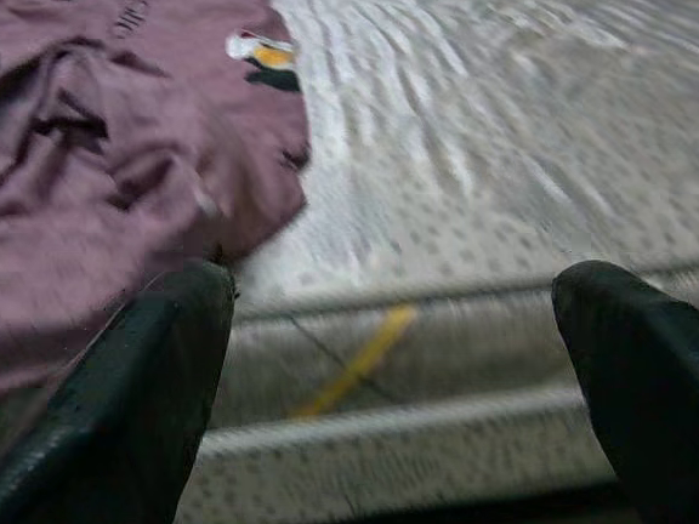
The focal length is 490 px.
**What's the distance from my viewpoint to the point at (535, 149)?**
0.389m.

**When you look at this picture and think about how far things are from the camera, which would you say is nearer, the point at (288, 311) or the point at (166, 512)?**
The point at (166, 512).

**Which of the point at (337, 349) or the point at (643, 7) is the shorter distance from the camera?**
The point at (337, 349).

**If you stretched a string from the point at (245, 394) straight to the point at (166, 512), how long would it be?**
0.198m.

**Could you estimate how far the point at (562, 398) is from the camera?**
0.291m.

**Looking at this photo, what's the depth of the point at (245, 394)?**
0.266m.

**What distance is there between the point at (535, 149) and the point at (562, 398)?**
0.196m.

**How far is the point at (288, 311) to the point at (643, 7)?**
0.721m.

